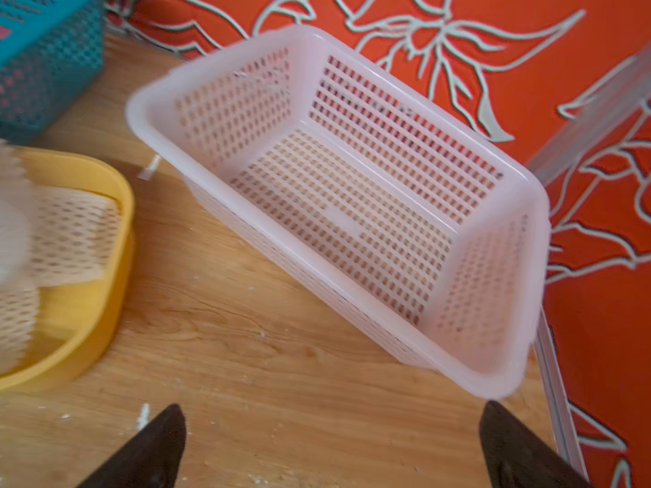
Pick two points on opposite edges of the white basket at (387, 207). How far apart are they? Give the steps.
Actual span ≈ 35.4 cm
Edges: (198, 59), (536, 322)
Span in the image = √((536 - 198)² + (322 - 59)²) = 428 px
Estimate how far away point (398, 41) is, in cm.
41.8
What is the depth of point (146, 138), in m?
0.22
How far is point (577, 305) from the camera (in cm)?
41.2
